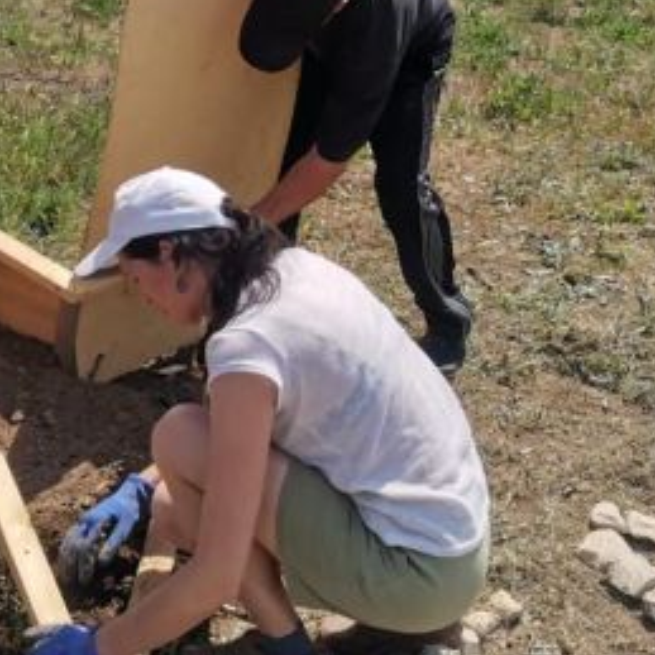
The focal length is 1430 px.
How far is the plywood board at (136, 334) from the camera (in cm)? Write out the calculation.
Opposite edges: (60, 330), (199, 330)
Actual size ~ 35.6 cm
Apparent size = 199 - 60 = 139 px
Distance = focal length * actual size / apparent size = 1430 * 35.6 / 139 = 366.2 cm
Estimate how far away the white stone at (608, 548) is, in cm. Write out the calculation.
Opposite edges: (584, 561), (620, 534)
Actual size ~ 10.3 cm
Apparent size = sqrt((620 - 584)**2 + (561 - 534)**2) = 45 px
Distance = focal length * actual size / apparent size = 1430 * 10.3 / 45 = 327.3 cm
